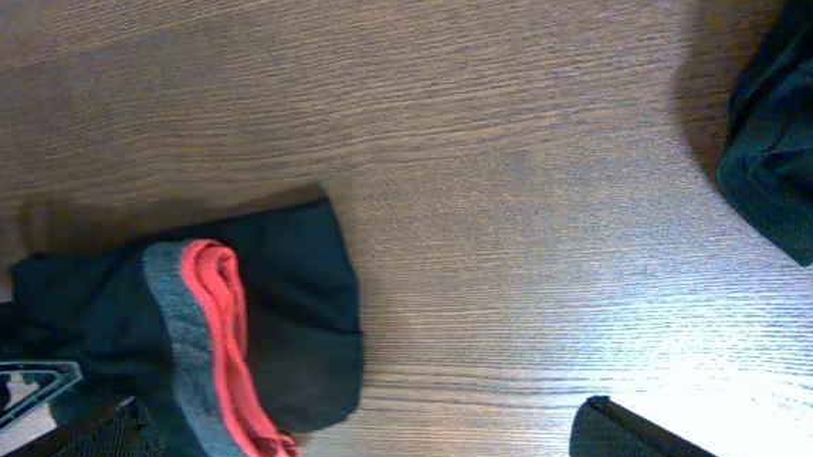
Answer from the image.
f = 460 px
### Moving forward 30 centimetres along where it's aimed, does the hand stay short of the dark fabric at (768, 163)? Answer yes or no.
No

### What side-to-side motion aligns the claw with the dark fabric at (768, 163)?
20.3 centimetres to the right

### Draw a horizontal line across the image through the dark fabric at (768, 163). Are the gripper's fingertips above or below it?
Below

